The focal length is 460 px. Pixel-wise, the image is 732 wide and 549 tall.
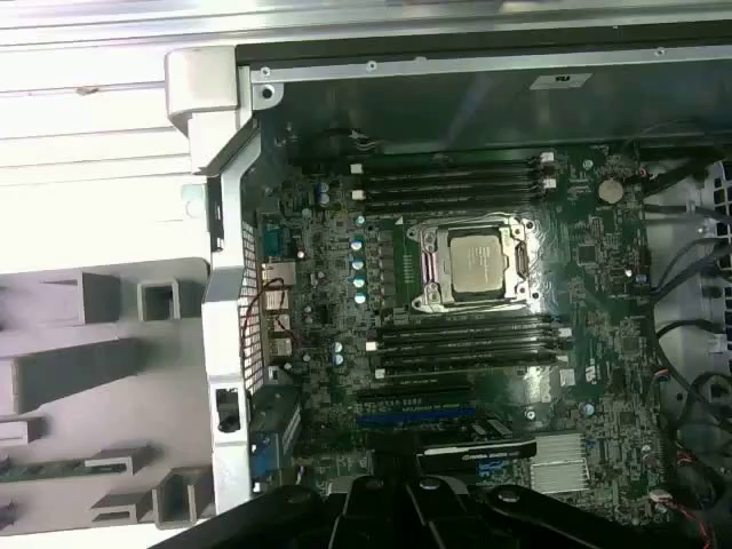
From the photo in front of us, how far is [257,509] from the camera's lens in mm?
101

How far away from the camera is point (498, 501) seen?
10.8cm

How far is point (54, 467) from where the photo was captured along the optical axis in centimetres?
35.4

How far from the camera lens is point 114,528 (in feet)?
1.19

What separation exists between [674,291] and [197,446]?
403mm

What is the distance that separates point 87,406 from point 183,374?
0.263 ft

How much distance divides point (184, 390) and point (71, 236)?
15.9 cm

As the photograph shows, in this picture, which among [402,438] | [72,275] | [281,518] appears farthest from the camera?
[72,275]

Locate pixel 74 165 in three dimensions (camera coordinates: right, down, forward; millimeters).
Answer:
(-241, -97, 374)

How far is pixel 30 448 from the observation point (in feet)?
1.17

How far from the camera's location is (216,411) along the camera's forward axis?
0.20m

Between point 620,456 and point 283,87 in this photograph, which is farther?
point 620,456

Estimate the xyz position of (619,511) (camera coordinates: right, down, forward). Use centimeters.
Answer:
(20.2, 18.3, 35.5)

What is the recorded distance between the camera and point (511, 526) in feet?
0.35

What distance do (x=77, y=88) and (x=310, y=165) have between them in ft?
0.69

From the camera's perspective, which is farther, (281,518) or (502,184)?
(502,184)

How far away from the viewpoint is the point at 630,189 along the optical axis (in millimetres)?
364
